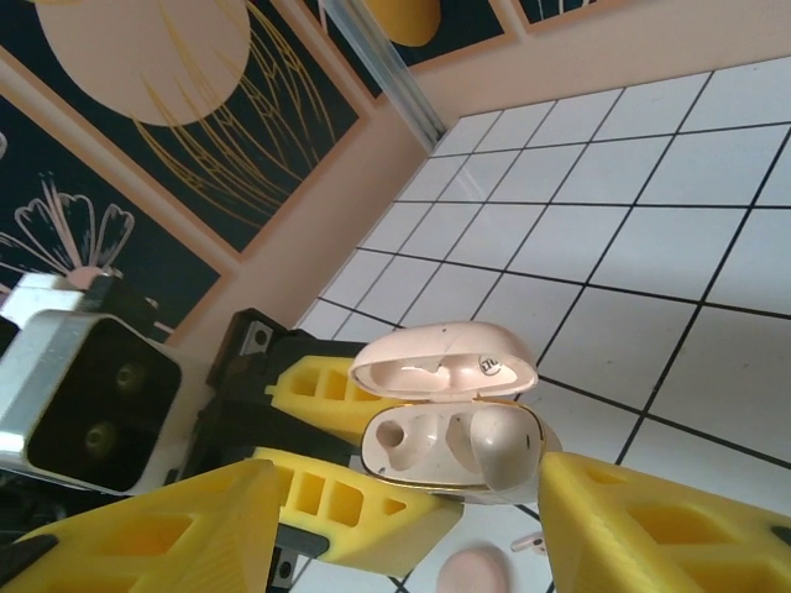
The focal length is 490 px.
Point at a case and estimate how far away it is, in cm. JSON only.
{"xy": [435, 444], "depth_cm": 12.7}
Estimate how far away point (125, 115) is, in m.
0.631
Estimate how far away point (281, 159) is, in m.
0.759
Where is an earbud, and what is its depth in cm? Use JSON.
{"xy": [503, 433], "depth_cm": 11.0}
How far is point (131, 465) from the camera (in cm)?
13.5
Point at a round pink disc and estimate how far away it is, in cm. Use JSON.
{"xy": [473, 571], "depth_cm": 34.4}
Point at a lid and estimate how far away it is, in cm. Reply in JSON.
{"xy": [462, 361], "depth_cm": 12.4}
